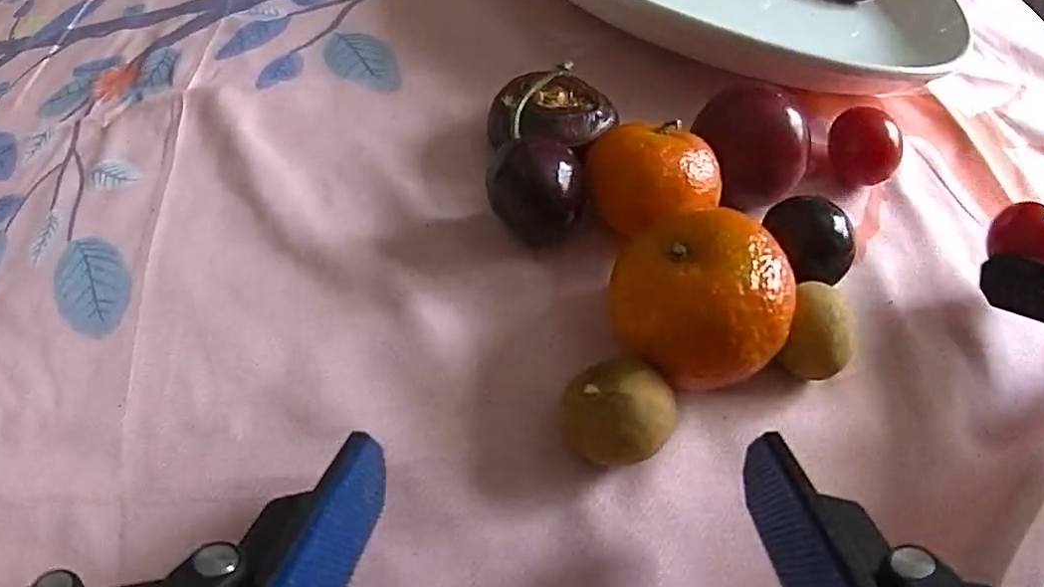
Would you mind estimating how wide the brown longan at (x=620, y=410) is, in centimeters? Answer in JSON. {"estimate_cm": 2.5}
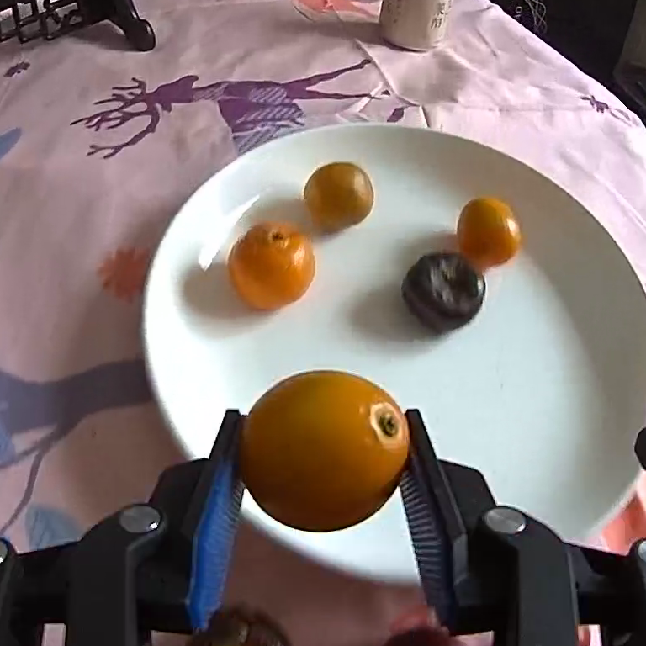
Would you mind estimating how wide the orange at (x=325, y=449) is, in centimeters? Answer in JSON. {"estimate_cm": 3.4}
